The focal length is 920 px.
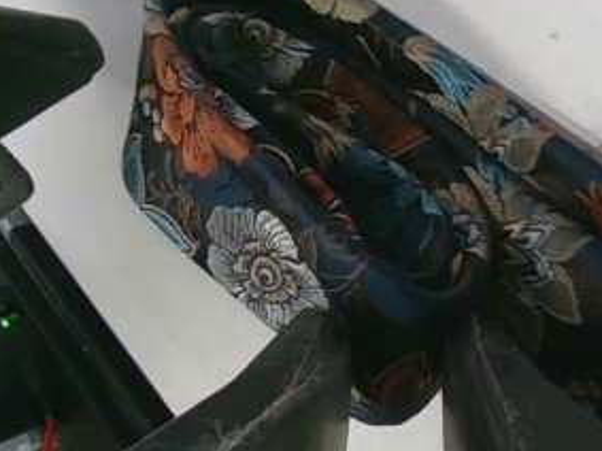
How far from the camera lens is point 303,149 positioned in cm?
15.5

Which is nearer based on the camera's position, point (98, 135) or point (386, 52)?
point (386, 52)

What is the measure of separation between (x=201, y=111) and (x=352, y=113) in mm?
27

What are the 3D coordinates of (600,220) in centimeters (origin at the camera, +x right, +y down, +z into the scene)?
(4.6, -0.1, 13.5)

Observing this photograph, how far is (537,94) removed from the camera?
0.150 meters

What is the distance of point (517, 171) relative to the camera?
0.148m

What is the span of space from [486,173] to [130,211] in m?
0.188

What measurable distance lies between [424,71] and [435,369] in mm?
54

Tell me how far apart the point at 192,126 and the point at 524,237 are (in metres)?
0.058

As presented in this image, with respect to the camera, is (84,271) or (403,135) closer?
(403,135)

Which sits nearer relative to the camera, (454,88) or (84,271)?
(454,88)

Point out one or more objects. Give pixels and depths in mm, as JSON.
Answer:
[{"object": "fabric", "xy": [515, 215], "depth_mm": 142}]

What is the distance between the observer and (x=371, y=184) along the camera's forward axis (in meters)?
0.148

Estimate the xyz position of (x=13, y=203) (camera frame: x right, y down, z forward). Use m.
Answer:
(-0.051, -0.004, 0.172)

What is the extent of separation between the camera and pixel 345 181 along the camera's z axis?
0.491 ft

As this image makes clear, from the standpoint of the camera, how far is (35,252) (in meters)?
0.418

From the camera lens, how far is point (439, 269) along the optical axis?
136mm

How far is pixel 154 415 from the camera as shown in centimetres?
35.8
